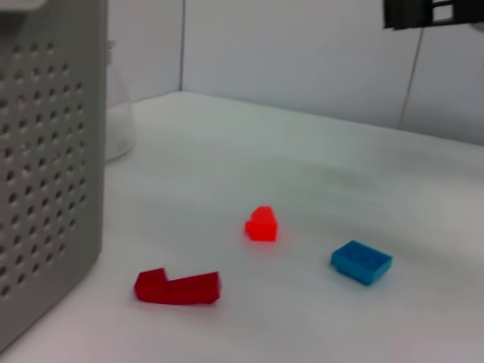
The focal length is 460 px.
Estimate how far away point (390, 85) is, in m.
0.746
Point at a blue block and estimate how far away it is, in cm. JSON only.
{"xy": [362, 261], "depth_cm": 31.5}
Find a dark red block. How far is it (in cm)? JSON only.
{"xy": [178, 286], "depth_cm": 27.0}
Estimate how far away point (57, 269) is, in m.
0.241
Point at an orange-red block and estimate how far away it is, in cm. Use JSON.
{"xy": [261, 224], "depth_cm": 34.9}
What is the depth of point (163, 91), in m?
0.795
